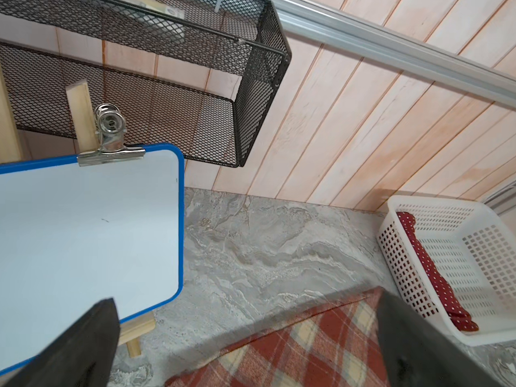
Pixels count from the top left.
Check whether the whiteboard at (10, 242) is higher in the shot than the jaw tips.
yes
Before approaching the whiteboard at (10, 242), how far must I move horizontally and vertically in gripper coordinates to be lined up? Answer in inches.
7.5 in left, 2.8 in down
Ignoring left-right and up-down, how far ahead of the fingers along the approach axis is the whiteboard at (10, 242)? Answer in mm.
105 mm
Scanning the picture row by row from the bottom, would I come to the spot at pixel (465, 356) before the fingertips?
yes
